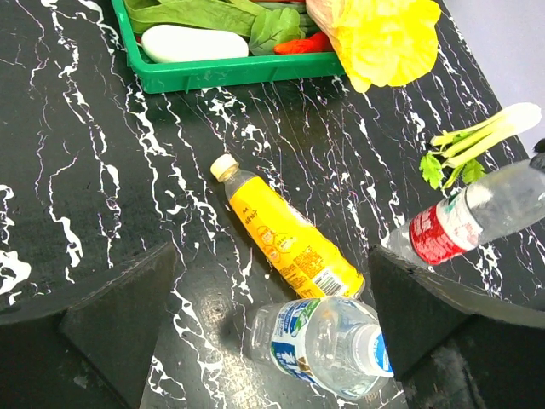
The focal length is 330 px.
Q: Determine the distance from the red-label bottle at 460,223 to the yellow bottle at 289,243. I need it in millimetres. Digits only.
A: 179
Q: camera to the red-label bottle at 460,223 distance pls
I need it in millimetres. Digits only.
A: 343
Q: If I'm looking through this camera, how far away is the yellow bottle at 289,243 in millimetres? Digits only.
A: 357
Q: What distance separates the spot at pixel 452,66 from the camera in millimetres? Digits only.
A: 673
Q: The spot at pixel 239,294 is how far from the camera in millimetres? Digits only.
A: 380
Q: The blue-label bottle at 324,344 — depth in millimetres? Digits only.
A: 228
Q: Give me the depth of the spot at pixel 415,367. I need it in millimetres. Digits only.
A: 100
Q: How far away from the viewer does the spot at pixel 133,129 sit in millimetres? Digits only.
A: 393
